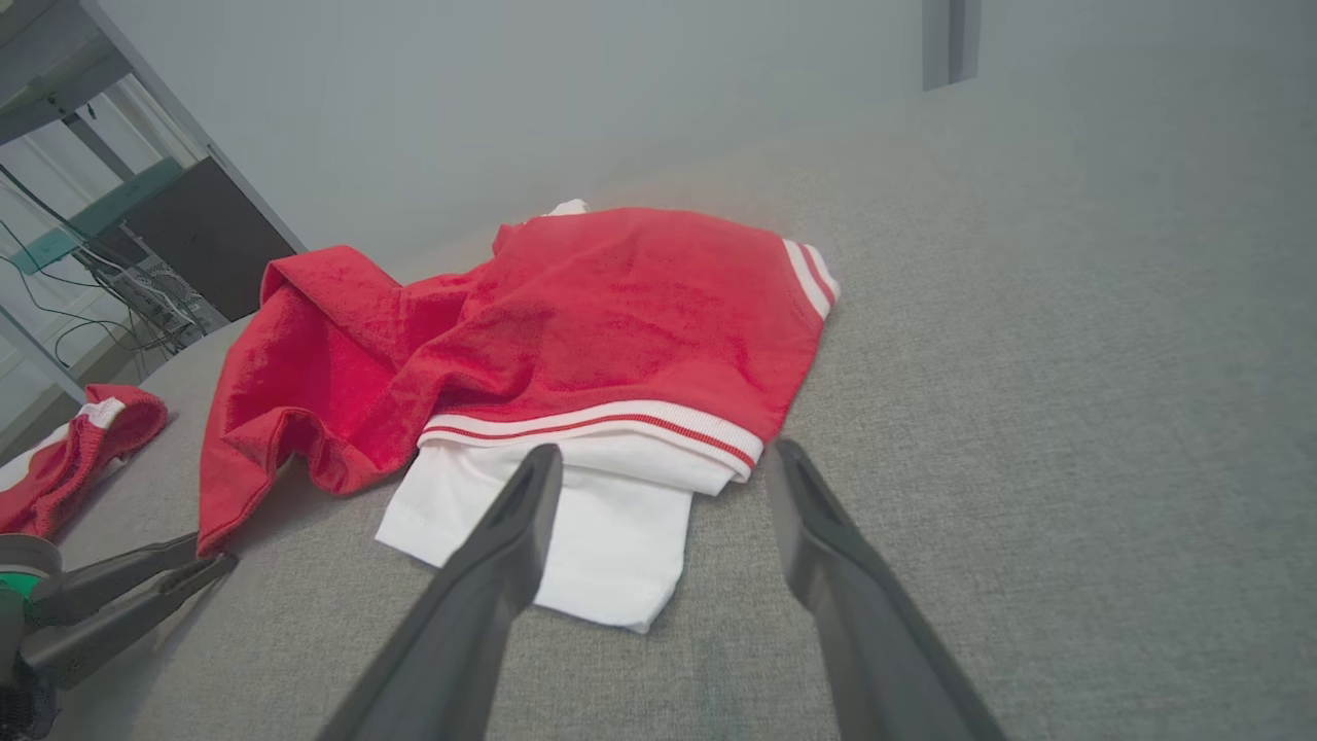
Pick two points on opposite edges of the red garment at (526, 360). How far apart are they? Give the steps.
Physical span ≈ 29.0 cm
Endpoints: (211, 409), (824, 315)
Span in pixels = √((824 - 211)² + (409 - 315)²) = 620 px
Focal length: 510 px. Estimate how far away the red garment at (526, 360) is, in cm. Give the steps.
Distance = focal length · physical span / span in pixels = 510 · 29.0 / 620 = 23.9 cm
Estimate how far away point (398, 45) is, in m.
0.599
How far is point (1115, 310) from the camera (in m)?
0.184
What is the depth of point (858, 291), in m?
0.231
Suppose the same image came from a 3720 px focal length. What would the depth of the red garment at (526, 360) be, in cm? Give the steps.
Distance = focal length · physical span / span in pixels = 3720 · 29.0 / 620 = 174.0 cm
